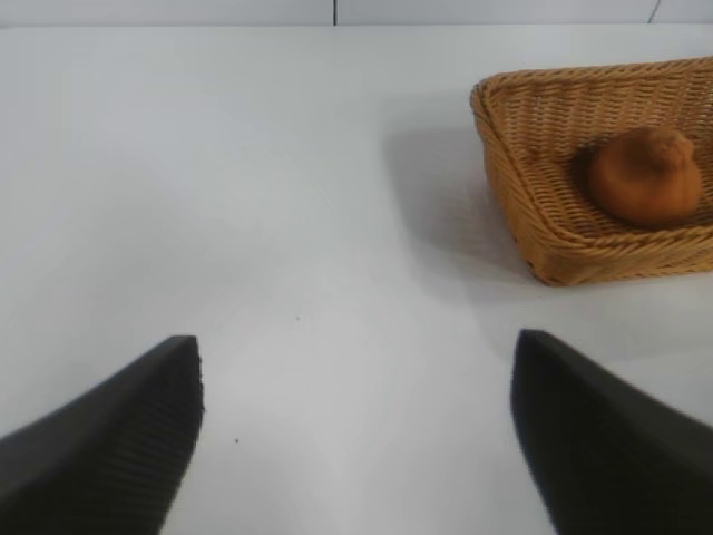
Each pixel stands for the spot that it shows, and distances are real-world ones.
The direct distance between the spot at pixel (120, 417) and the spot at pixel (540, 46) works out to 684 millimeters.
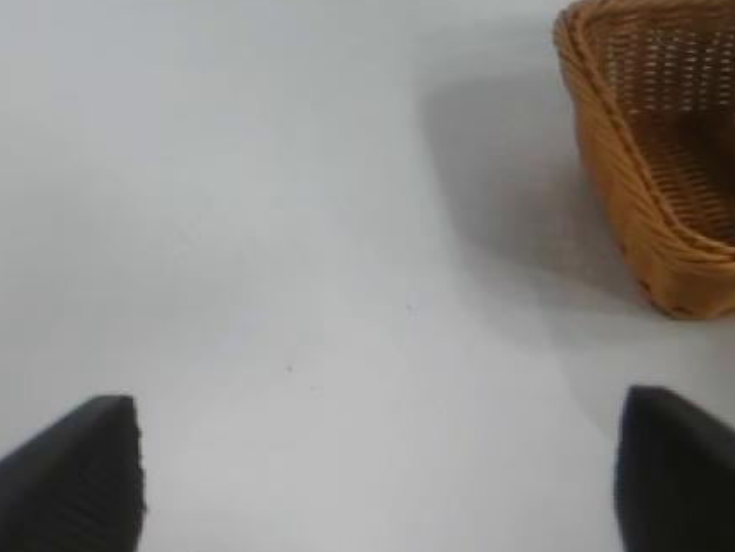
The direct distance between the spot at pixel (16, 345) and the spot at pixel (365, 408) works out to 168 millimeters.
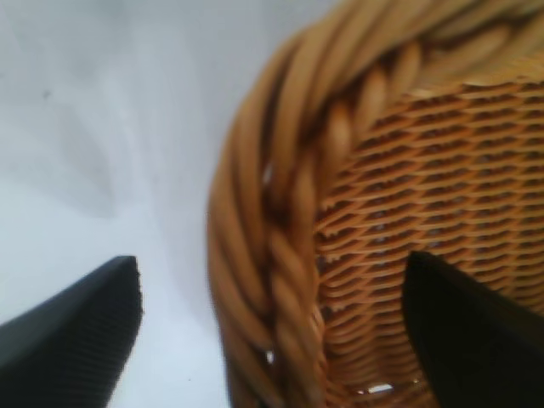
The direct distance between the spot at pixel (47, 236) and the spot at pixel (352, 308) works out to 109 millimeters.
